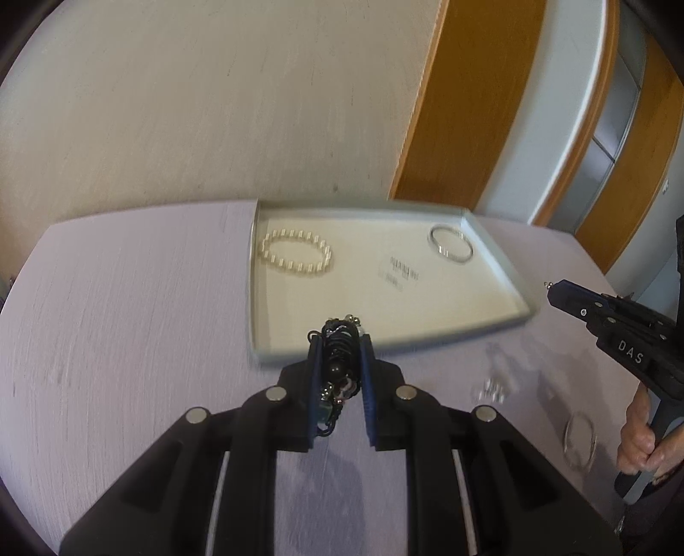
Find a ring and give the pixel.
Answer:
(579, 440)

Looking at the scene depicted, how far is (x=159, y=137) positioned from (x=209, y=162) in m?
0.084

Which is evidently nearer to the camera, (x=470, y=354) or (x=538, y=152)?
(x=470, y=354)

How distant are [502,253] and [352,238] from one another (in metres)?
0.197

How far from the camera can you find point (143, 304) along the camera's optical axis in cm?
19.6

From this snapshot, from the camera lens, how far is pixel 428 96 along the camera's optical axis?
252 millimetres

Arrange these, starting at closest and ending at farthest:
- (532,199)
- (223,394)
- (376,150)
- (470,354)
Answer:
(223,394) < (470,354) < (376,150) < (532,199)

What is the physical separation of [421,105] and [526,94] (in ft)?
0.647

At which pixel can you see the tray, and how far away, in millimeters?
(491, 274), 303 millimeters

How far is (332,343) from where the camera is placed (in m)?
0.110

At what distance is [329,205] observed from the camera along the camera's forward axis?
1.010 feet

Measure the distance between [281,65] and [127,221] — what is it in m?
0.282

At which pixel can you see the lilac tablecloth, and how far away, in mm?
(128,321), 181 mm

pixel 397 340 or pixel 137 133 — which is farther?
pixel 137 133

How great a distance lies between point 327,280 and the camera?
251 millimetres

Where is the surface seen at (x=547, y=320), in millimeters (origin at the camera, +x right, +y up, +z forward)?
(278, -55, 268)

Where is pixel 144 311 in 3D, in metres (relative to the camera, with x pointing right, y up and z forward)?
(-0.182, -0.029, 0.192)

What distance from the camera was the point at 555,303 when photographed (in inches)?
6.12

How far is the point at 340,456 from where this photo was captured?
150mm

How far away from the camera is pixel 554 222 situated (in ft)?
1.534
